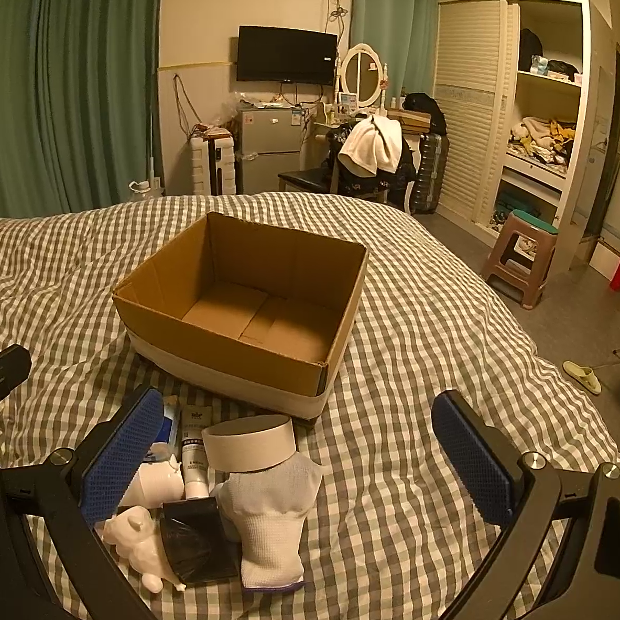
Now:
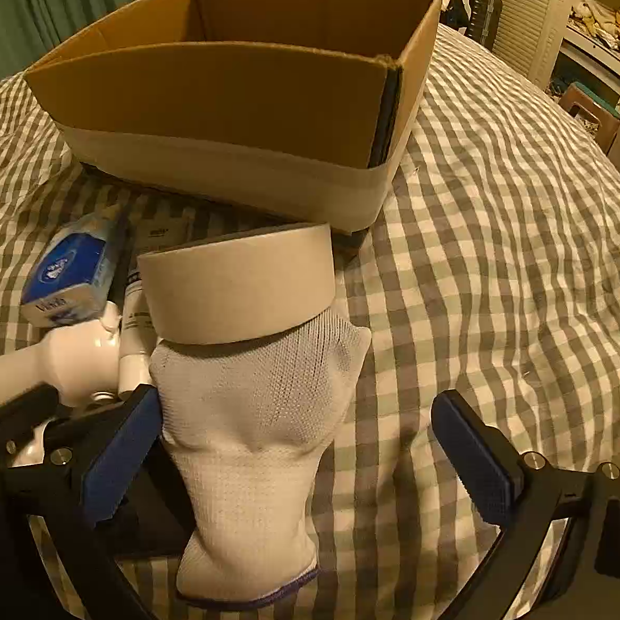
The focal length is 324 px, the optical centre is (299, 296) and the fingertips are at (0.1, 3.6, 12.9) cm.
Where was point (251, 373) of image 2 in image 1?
[280, 481]
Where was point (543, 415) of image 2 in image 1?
[427, 501]
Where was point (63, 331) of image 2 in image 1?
[145, 466]
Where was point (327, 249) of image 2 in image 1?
[291, 434]
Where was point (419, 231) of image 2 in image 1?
[347, 413]
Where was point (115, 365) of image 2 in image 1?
[181, 488]
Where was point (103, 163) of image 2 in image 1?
[158, 363]
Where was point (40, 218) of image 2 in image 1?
[110, 386]
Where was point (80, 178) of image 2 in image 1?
[135, 363]
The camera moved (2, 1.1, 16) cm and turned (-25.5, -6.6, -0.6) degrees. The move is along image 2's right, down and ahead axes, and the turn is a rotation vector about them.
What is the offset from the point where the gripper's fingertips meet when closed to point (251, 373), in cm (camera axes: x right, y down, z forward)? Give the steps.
Match in image 1: (280, 481)
Lens distortion: too large to triangulate
Depth by eye: about 9.7 cm
Right of the camera = (x - centre x) * depth / focal length = (251 - 299) * 9.7 / 324 = -1.4 cm
Down from the camera = (y - centre y) * depth / focal length = (373 - 296) * 9.7 / 324 = 2.3 cm
From the fingertips = (right, down, depth) - fingertips = (-1.4, 2.3, 9.7) - (0.1, 3.6, 12.9) = (-1.5, -1.3, -3.2) cm
Between the fingers? no
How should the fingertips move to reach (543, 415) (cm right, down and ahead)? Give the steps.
Match in image 1: (427, 501)
Lens distortion: too large to triangulate
Depth by eye: about 12.7 cm
Right of the camera: about 13.0 cm
Down from the camera: about 6.4 cm
From the fingertips = (right, down, depth) - fingertips = (13.0, 6.4, 12.7) - (0.1, 3.6, 12.9) = (12.9, 2.8, -0.2) cm
Between the fingers? no
